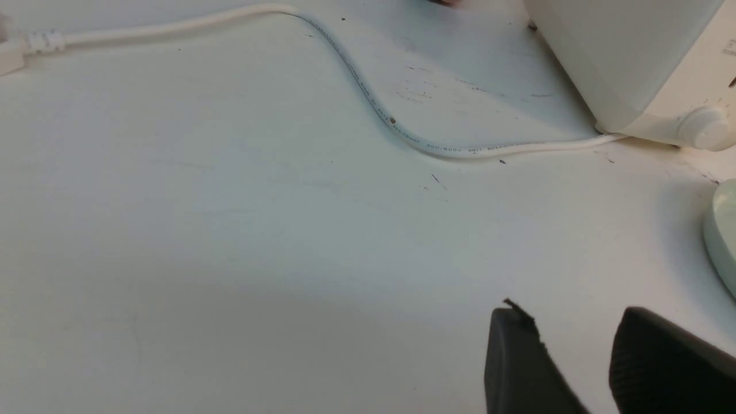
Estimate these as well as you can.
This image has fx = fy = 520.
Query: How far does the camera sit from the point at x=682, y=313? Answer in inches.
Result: From where the picture was taken, the point at x=682, y=313 is about 12.0 in away.
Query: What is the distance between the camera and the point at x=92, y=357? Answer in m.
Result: The point at x=92, y=357 sits 0.172 m from the camera.
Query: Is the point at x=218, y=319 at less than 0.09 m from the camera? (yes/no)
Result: no
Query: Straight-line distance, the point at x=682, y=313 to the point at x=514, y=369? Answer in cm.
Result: Taking depth into account, the point at x=682, y=313 and the point at x=514, y=369 are 27.2 cm apart.
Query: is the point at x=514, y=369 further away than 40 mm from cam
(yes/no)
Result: yes
